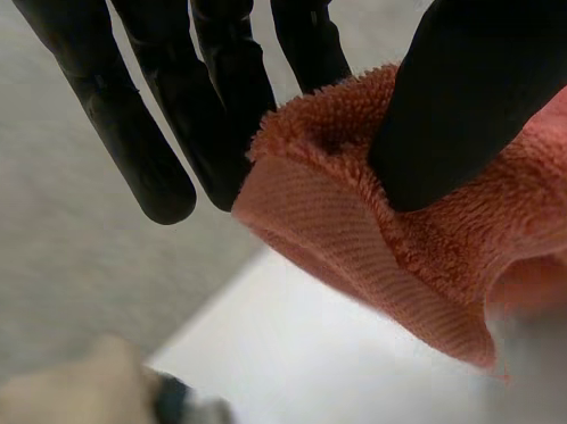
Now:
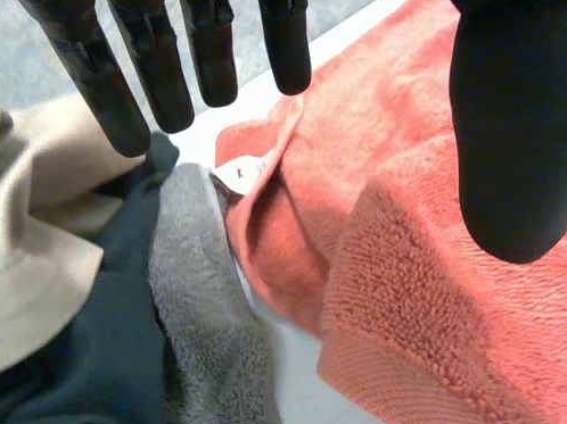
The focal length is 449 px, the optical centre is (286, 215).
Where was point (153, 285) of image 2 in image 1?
out of view
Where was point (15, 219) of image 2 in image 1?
out of view
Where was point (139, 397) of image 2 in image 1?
out of view
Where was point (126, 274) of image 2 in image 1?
out of view
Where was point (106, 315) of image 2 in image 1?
out of view
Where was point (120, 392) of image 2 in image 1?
out of view
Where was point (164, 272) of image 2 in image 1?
out of view
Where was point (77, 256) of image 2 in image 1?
out of view
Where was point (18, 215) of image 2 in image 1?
out of view
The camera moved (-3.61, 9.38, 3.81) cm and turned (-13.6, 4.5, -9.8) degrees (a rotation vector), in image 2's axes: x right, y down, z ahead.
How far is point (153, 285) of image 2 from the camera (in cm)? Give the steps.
In image 1: out of view, so can't triangulate
Estimated depth ≈ 21.7 cm
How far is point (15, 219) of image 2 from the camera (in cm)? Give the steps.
In image 1: out of view, so can't triangulate
Estimated depth ≈ 16.9 cm
